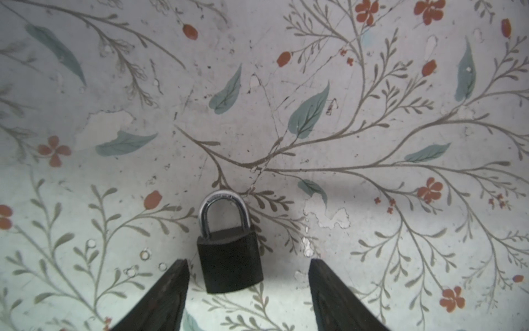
Along the approach direction, how far must the gripper still advance to reach the dark padlock at pixel x=228, y=247 in m?
Roughly 0.005 meters.
What lateral offset do the fingertips have to make up to be aligned with the dark padlock at pixel x=228, y=247 in m?
Around 0.009 meters to the left.
For alignment with the silver shackle at pixel x=221, y=194, would you move the gripper left or right?
Left, no doubt.
What's the approach distance from the fingertips to the silver shackle at pixel x=221, y=194 in m?
I'd say 0.024 meters.
